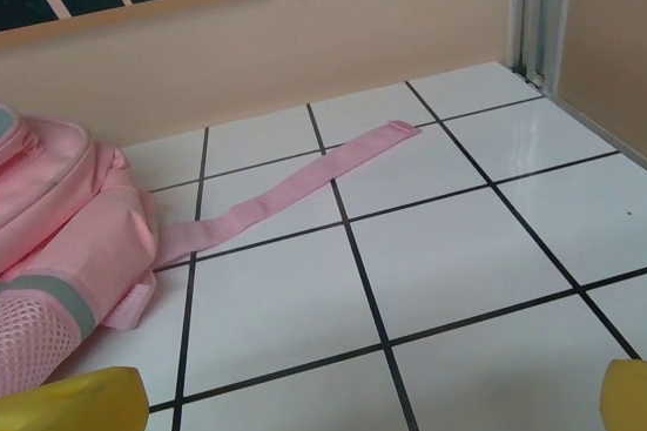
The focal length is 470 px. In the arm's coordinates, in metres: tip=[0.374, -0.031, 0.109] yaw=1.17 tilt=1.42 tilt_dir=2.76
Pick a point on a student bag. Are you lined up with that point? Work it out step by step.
Student bag: at (44, 215)
Spot straight below the gripper: below the image
Error right in the image ≈ -0.182 m
Error up in the image ≈ 0.150 m
Image right, in the arm's axes = (cos(yaw), sin(yaw)) = (cos(1.17), sin(1.17)) = (0.390, 0.921)
Image up, in the arm's axes = (-sin(yaw), cos(yaw)) = (-0.921, 0.390)
Move = error right · image right + error up · image up = -0.182 · (0.390, 0.921) + 0.150 · (-0.921, 0.390) = (-0.209, -0.109) m
New position = tip + move = (0.374, -0.031) + (-0.209, -0.109) = (0.165, -0.140) m
Distance to move = √((-0.209)² + (-0.109)²) = 0.236 m
Lined up (within 0.02 m)? 0.236 ≥ 0.02, so no
